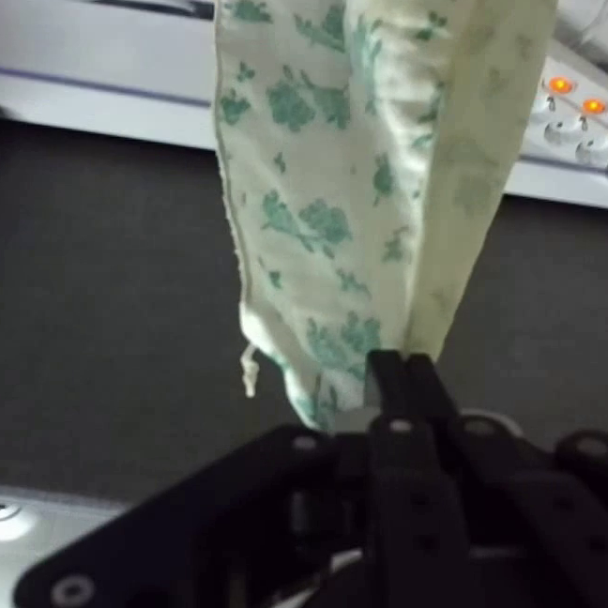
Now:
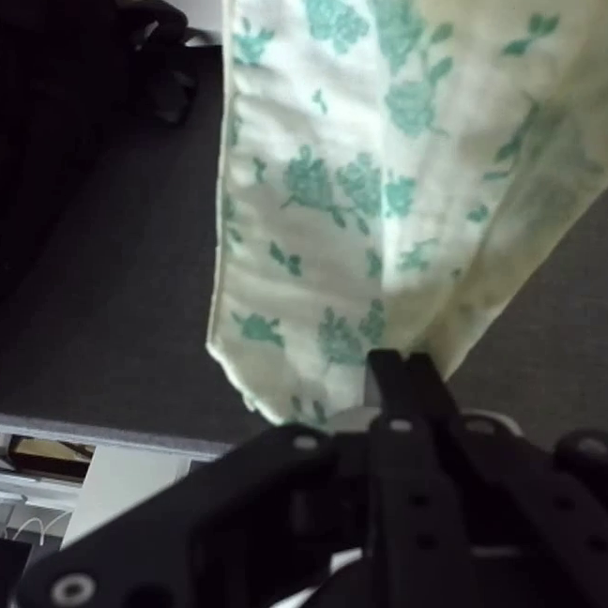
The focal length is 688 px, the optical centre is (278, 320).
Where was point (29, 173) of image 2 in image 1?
out of view
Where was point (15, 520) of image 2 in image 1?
out of view
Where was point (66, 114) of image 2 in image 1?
out of view
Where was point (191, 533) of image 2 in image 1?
on the gripper
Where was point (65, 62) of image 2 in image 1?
out of view
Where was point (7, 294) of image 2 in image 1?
out of view
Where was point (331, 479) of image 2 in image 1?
on the gripper
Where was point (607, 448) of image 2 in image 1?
on the gripper
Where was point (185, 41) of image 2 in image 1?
out of view
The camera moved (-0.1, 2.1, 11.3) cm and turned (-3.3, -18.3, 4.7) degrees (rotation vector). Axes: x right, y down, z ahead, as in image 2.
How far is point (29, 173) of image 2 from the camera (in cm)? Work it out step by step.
Match in image 1: out of view, so can't triangulate
Depth by eye ≈ 54.2 cm
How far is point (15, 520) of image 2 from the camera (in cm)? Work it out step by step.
Match in image 1: out of view, so can't triangulate
Depth by eye ≈ 403.2 cm
